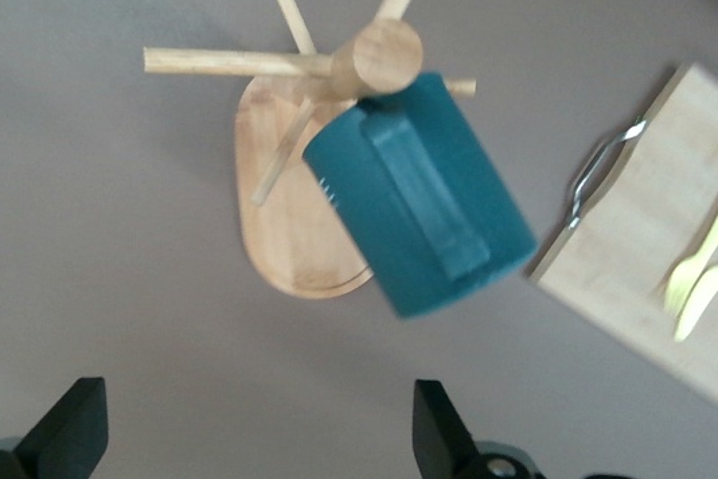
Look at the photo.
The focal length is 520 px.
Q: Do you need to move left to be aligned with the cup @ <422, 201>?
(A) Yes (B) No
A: B
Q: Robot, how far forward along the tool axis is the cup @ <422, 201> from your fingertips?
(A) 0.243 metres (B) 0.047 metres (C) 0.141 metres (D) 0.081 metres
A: B
